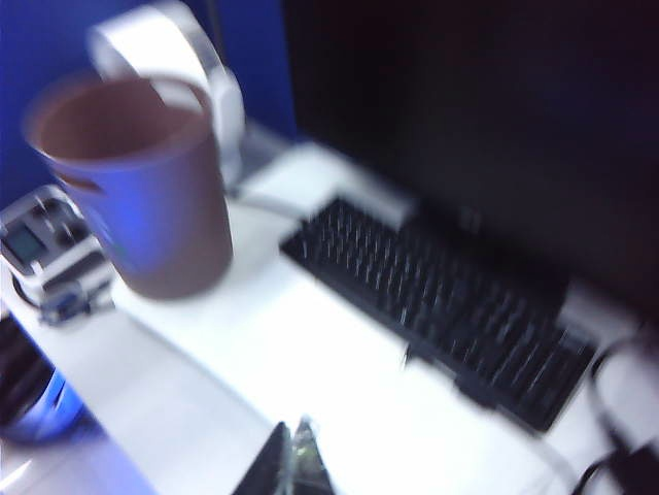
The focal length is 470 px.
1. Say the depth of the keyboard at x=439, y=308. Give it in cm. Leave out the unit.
64.7
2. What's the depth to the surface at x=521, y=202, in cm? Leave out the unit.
53.3
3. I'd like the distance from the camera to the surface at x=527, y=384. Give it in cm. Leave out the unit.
57.6
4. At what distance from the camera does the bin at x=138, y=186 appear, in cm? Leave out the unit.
50.5
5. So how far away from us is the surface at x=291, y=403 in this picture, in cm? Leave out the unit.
58.6
